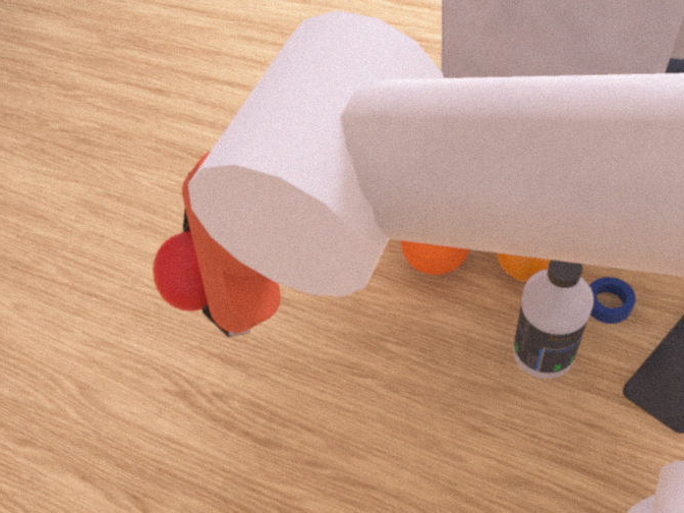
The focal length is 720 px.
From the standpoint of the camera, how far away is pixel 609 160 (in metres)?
0.28

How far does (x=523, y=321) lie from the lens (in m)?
0.74

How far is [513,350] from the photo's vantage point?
825mm

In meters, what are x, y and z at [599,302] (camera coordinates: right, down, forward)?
(0.291, 0.052, 0.829)

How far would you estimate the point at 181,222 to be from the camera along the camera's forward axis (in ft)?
3.25

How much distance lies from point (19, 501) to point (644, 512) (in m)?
0.65

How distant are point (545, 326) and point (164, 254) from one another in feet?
1.24

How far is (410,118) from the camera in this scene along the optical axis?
1.068 ft

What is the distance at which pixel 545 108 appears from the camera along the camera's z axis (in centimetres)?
29.7

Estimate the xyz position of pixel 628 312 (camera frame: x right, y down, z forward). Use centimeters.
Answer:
(32.1, 6.3, 82.2)

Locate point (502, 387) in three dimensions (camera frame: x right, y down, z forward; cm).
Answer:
(17.7, 14.5, 80.5)

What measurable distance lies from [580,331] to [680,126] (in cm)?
49.3

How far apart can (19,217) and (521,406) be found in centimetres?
74.4

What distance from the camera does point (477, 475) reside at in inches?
29.66

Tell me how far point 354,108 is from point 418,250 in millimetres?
512

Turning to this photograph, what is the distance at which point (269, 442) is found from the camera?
797mm

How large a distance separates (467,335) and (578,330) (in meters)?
0.15

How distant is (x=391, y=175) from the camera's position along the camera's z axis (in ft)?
1.08
